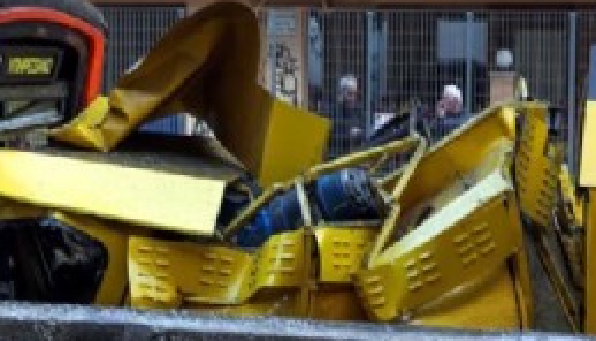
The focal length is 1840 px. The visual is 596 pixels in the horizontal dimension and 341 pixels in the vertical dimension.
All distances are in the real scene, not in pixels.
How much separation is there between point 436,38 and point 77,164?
868 cm

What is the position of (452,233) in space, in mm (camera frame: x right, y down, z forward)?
(682, 280, 8173)

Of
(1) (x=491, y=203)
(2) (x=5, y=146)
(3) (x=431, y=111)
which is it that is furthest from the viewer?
(3) (x=431, y=111)

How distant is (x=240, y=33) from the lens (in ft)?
33.3

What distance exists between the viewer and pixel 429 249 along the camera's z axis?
819 cm

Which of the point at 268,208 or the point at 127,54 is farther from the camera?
the point at 127,54

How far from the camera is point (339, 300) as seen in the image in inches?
334

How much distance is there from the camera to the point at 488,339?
631 centimetres

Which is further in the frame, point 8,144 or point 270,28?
point 270,28

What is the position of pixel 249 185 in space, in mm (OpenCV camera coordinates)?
(-259, 80, 9883)

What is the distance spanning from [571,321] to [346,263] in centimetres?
106

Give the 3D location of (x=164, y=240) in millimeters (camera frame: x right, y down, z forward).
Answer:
(-636, 335, 8780)

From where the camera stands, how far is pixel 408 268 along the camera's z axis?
27.0 ft

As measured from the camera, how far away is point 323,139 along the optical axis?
10.5m

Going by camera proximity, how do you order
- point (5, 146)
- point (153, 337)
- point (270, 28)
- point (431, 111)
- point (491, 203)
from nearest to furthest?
point (153, 337)
point (491, 203)
point (5, 146)
point (431, 111)
point (270, 28)

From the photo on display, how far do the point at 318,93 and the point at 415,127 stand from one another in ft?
16.6

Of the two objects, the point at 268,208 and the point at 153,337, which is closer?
the point at 153,337

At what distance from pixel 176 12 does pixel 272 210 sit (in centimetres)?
996

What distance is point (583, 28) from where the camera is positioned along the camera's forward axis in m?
20.3

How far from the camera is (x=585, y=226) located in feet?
26.0

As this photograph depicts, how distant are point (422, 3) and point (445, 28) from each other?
21.9ft

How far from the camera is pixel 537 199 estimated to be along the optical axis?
9015mm

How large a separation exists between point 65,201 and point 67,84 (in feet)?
9.03
